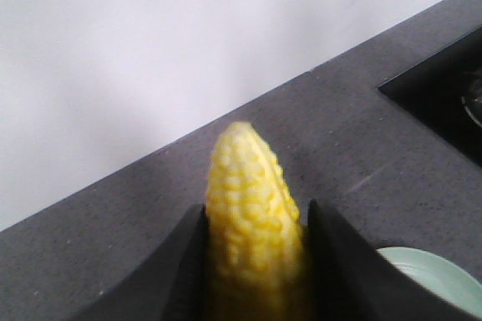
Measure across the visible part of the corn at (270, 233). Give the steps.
Physical size ~ 2.3 cm
Edges: (209, 233), (305, 233)
Size in pixels = 305 - 209 = 96 px
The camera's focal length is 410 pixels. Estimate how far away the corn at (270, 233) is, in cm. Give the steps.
Depth = focal length * physical size / size in pixels = 410 * 2.3 / 96 = 9.8 cm
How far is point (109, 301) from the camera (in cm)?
7.1
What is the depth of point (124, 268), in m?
0.519
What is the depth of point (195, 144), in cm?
64.3
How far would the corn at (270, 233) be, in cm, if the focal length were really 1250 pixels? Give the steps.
Depth = focal length * physical size / size in pixels = 1250 * 2.3 / 96 = 29.9 cm
